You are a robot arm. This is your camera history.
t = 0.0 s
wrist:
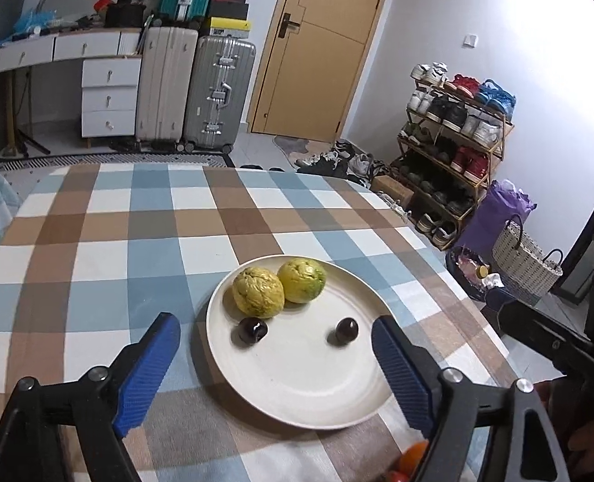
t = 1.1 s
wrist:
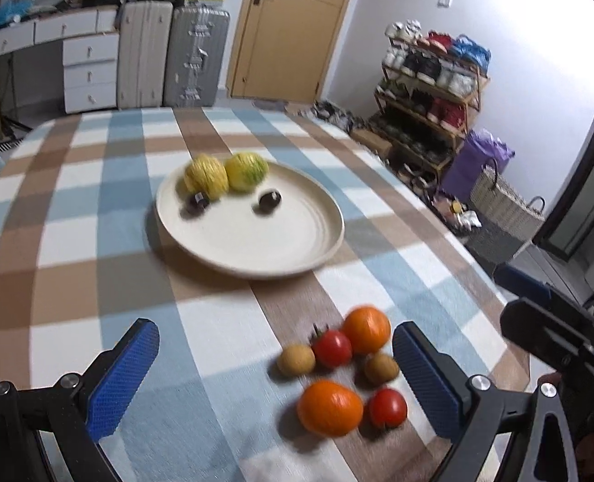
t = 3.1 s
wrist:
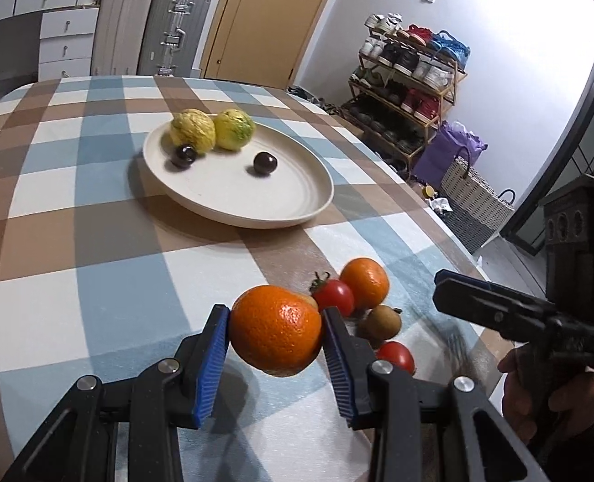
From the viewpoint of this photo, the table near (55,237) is 0.15 m away.
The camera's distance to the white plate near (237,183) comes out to 0.27 m.
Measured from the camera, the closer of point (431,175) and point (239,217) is point (239,217).
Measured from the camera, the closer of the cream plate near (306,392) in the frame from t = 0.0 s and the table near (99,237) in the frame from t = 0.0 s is the cream plate.
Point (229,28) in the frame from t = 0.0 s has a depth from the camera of 1.31 m.
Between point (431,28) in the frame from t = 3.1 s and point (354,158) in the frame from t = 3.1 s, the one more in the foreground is point (354,158) in the frame from t = 3.1 s.
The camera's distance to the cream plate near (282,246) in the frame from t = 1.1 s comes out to 0.29 m.
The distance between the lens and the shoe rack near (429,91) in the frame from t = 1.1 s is 1.50 m.
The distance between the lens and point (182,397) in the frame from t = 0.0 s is 0.19 m.
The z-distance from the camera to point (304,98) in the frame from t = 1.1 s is 2.51 m.
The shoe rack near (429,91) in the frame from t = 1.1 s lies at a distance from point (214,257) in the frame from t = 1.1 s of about 1.86 m.
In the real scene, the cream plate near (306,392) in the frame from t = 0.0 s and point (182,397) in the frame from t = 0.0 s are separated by 0.11 m, point to point.
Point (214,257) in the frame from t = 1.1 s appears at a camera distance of 0.25 m.
